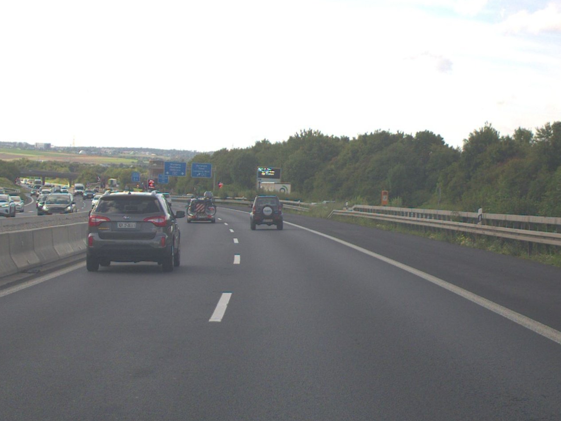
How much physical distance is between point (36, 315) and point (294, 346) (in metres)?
5.14

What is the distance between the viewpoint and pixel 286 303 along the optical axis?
22365 millimetres

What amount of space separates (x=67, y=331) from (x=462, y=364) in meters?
5.32

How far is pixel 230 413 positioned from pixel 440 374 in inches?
123

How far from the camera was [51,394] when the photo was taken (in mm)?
11815

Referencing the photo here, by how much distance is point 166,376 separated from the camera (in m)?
13.2

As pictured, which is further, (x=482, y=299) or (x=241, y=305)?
(x=482, y=299)

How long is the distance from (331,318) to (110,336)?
3.68m

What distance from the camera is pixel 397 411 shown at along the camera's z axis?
10921 mm

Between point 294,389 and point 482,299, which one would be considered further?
point 482,299

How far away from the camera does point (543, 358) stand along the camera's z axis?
48.7 feet

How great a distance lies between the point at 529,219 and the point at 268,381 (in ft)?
119

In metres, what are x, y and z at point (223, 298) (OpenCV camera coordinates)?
(-0.88, 1.34, 23.35)

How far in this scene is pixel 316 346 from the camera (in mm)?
15831

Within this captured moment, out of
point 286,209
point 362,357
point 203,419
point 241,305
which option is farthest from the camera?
point 286,209

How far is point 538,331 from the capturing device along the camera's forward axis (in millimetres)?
17797

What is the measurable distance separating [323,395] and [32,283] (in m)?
15.8

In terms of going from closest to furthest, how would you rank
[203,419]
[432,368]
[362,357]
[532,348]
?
[203,419], [432,368], [362,357], [532,348]

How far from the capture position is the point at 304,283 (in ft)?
90.6

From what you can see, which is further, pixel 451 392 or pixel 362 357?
pixel 362 357

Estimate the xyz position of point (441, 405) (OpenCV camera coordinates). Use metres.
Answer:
(1.21, 1.46, 11.39)

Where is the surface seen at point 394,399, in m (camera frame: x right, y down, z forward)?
(0.88, 1.45, 11.72)

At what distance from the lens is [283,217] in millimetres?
75261
